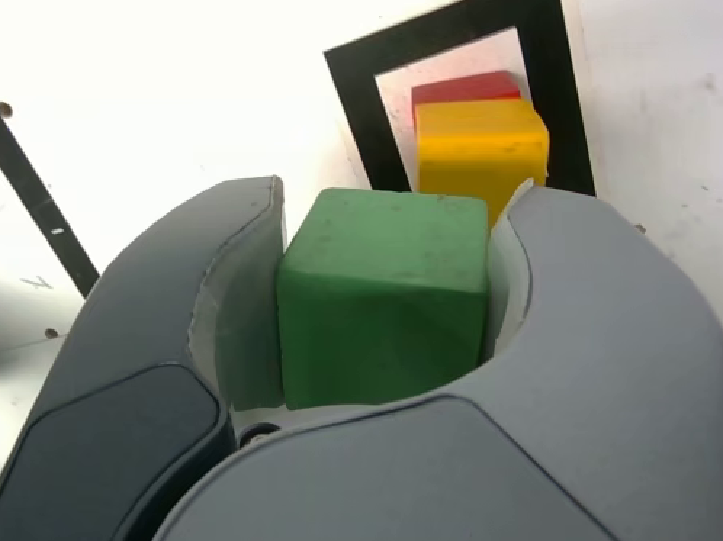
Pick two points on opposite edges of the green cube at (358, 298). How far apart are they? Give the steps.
True span ≈ 3.8 cm
Opposite edges: (278, 298), (485, 298)
Apparent span = 485 − 278 = 207 px
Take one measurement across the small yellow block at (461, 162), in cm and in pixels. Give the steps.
True span ≈ 4.0 cm
Opposite edges: (416, 163), (546, 161)
Apparent span = √((546 − 416)² + (163 − 161)²) = 130 px
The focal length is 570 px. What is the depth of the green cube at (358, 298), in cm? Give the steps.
Depth = focal length × true span / apparent span = 570 × 3.8 / 207 = 10.5 cm
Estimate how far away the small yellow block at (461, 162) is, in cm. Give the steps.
Depth = focal length × true span / apparent span = 570 × 4.0 / 130 = 17.5 cm
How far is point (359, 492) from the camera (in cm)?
5.4
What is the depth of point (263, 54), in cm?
25.9
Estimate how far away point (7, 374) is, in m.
0.396
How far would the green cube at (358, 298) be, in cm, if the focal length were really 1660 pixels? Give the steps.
Depth = focal length × true span / apparent span = 1660 × 3.8 / 207 = 30.5 cm
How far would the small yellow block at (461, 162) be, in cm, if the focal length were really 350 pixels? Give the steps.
Depth = focal length × true span / apparent span = 350 × 4.0 / 130 = 10.8 cm
